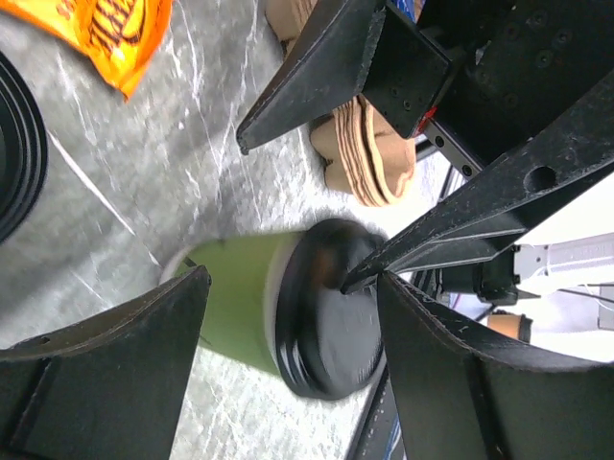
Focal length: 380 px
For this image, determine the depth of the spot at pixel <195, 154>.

0.244m.

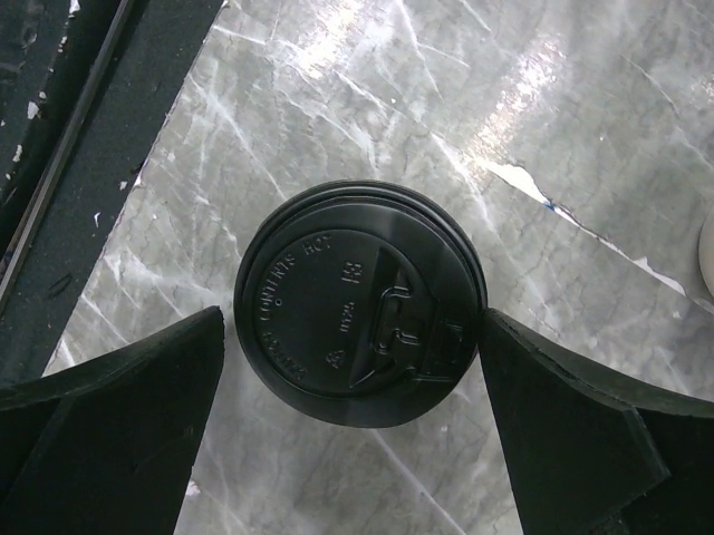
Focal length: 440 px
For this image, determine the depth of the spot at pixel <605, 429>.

0.070m.

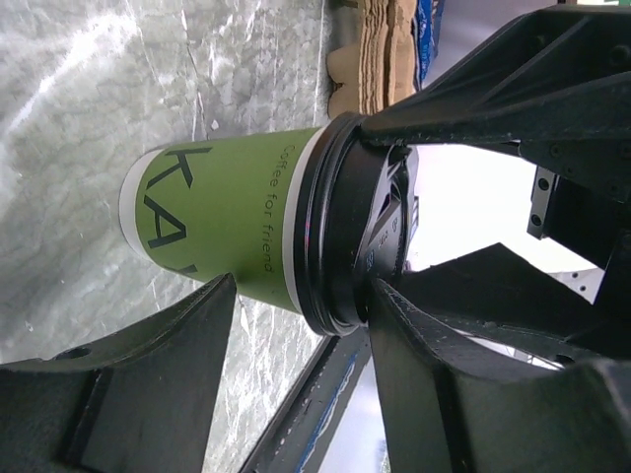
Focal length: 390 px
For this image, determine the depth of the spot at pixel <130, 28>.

0.174m.

